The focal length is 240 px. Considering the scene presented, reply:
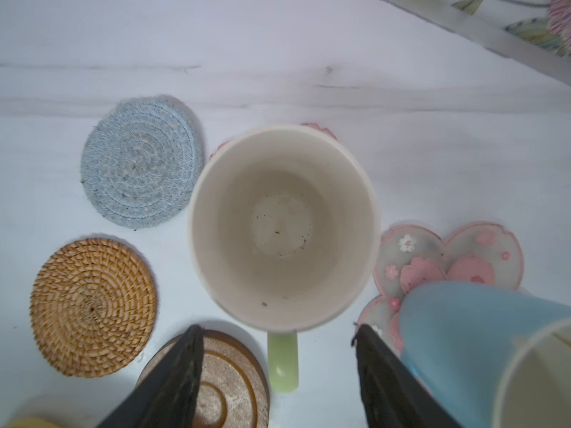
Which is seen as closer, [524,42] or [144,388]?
[144,388]

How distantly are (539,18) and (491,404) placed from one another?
1.007ft

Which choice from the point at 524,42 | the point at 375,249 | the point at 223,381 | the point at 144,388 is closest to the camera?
the point at 144,388

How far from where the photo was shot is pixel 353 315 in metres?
0.208

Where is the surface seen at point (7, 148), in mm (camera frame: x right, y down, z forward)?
(-253, -56, 205)

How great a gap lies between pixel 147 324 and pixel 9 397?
0.438 feet

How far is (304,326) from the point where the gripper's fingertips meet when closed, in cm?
1.4

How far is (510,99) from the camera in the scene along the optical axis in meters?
0.213

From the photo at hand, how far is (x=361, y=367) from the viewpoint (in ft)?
0.311

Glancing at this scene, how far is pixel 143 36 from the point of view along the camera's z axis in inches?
8.24

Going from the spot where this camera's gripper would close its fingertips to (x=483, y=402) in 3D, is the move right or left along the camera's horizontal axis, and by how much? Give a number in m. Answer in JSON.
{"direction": "right", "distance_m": 0.085}

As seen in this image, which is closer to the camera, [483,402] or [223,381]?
[483,402]

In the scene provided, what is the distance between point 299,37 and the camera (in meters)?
0.212

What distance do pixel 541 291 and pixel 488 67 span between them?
184mm

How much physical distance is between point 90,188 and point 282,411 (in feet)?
0.786

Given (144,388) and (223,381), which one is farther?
(223,381)

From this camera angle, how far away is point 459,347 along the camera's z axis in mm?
125

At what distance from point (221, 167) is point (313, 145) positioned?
0.141ft

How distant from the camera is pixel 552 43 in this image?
0.232 metres

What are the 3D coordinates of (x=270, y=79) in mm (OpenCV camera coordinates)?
(-14, -114, 210)

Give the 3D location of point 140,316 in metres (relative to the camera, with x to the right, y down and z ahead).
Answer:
(-0.122, 0.080, 0.200)

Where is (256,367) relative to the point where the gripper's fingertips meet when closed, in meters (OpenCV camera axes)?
(-0.019, 0.069, 0.101)

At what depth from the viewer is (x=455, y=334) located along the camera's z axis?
13.2 cm

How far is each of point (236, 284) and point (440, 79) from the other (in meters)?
0.237

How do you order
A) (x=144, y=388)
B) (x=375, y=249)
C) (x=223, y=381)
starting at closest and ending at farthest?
(x=144, y=388)
(x=375, y=249)
(x=223, y=381)

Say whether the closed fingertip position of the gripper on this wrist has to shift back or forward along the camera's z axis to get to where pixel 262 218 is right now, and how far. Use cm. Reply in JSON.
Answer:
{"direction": "forward", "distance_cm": 10.8}

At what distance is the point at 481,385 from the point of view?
0.107m
